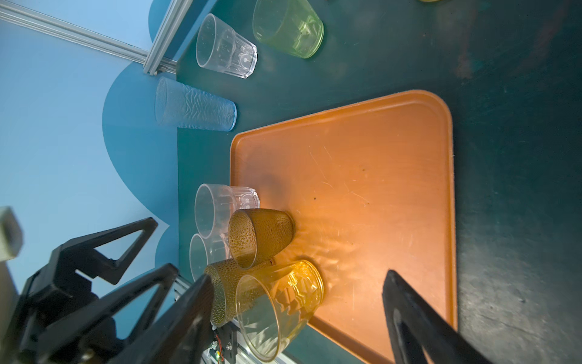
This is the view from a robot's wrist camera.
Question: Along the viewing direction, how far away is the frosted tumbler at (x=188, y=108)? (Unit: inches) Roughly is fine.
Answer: approx. 15 in

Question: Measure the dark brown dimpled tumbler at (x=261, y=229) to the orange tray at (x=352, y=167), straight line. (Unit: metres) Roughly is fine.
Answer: approx. 0.14 m

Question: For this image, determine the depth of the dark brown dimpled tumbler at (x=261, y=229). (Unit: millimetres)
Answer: approx. 261 mm

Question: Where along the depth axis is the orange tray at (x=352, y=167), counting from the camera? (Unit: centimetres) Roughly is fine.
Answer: approx. 25 cm

